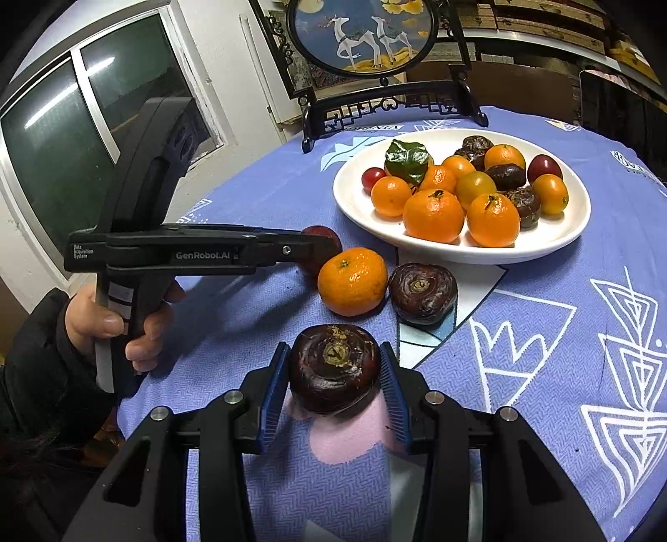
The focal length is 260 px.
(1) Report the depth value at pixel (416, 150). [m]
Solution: 0.195 metres
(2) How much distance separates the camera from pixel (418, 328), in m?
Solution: 0.148 metres
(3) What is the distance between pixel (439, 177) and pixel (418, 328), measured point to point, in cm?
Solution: 13.0 centimetres
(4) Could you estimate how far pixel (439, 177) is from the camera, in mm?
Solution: 191 millimetres
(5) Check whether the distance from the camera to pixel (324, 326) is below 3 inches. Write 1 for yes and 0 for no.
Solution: 0
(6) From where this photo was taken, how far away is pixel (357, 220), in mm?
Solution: 182 millimetres
